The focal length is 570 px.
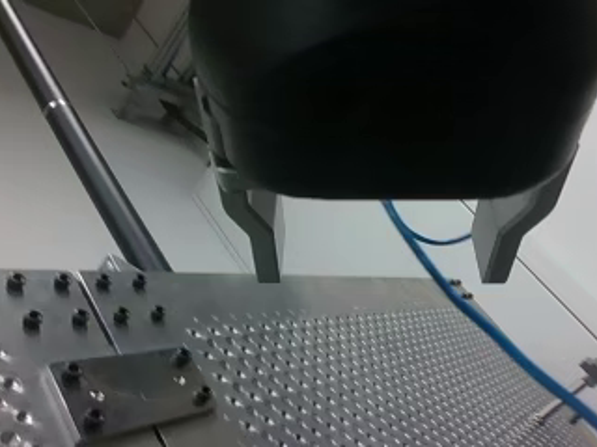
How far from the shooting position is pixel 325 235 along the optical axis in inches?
66.88

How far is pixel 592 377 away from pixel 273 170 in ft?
2.26

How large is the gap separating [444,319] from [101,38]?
2.30m

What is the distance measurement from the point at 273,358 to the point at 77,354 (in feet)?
0.54

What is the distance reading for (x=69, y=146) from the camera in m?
0.58

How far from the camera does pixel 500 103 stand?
76mm

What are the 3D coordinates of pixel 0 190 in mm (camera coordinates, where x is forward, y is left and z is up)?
(1474, 736, 80)

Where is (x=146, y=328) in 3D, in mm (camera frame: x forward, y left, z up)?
(398, 104, -73)

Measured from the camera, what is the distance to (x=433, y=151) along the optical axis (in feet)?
0.27

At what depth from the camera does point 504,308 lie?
4.394ft

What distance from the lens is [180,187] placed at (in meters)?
2.06

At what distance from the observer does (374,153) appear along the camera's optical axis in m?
0.08

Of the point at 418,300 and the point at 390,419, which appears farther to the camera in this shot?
the point at 418,300

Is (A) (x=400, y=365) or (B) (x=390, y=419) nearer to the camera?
(B) (x=390, y=419)

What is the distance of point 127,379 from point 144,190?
1609 millimetres

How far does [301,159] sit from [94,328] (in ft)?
1.05

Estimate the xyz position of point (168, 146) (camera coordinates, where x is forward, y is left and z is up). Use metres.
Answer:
(2.253, 0.500, 0.299)

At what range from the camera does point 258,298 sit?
20.34 inches

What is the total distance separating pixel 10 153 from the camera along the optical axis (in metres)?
1.61

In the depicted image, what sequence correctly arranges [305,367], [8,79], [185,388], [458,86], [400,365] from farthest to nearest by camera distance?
[8,79] → [400,365] → [305,367] → [185,388] → [458,86]

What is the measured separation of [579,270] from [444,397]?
106.7cm

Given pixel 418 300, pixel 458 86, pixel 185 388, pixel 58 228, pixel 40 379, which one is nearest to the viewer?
pixel 458 86

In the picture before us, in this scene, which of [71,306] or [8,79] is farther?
[8,79]
